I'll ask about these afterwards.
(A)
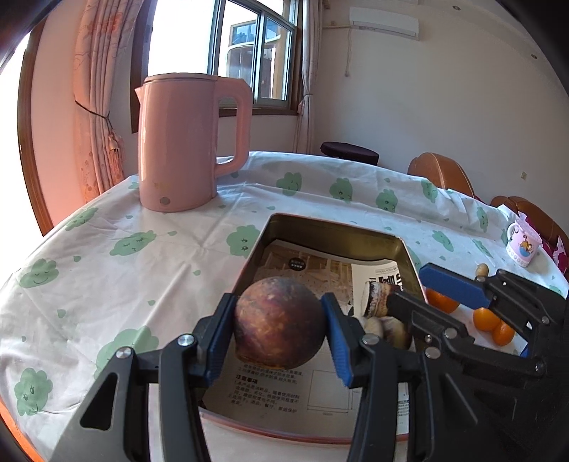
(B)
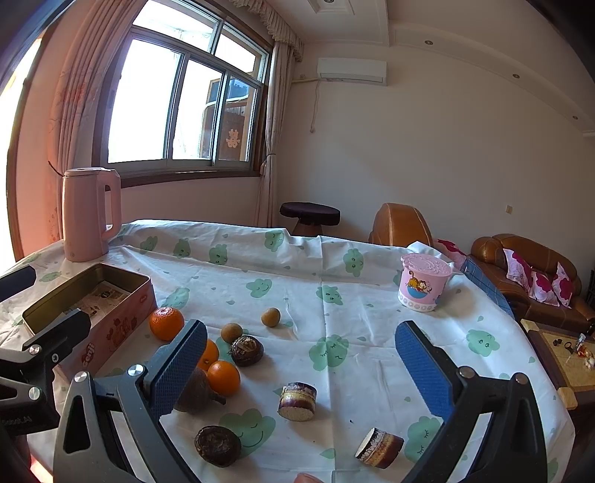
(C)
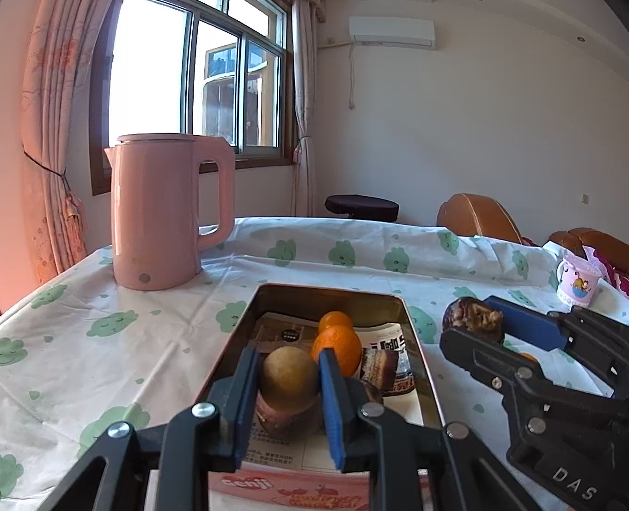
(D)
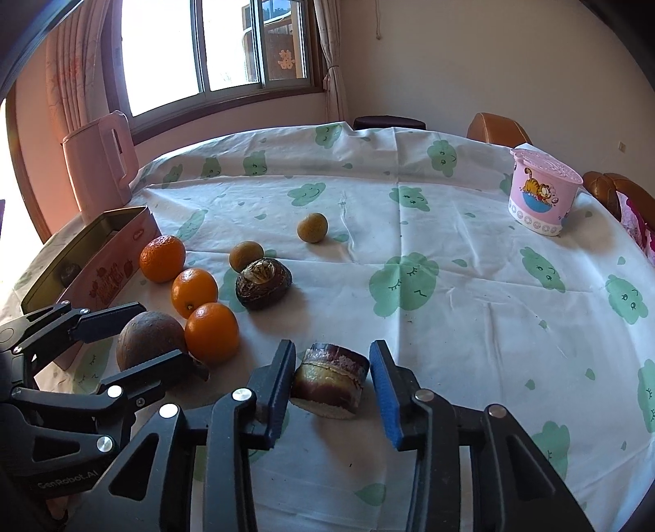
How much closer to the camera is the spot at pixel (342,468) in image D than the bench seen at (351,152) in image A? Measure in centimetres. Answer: 171.1
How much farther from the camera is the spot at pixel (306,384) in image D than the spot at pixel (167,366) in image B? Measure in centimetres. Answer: 3.0
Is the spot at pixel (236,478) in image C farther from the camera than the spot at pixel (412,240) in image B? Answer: No.
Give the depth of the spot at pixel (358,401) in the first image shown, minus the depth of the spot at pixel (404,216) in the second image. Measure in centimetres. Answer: -122.0
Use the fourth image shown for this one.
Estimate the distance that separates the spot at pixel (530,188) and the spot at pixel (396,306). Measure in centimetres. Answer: 22.5
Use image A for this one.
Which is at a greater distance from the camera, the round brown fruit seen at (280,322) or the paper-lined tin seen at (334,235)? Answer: paper-lined tin
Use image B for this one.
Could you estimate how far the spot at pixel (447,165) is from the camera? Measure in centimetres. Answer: 196.2
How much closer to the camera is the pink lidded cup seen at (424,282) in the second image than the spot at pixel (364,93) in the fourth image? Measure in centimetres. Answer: 154.0
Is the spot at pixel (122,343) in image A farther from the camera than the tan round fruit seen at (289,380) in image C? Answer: Yes.
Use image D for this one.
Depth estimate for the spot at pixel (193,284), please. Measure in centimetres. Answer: 14.8
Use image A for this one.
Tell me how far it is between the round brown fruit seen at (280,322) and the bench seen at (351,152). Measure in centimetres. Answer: 203.7
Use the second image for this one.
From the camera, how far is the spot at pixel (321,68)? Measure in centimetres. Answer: 194.5
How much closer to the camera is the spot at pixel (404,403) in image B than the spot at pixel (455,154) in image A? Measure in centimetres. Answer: 149.6
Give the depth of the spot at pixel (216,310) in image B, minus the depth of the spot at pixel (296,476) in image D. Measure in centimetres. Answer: 22.3
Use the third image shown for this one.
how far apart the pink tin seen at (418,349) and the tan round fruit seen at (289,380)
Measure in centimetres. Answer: 14.3
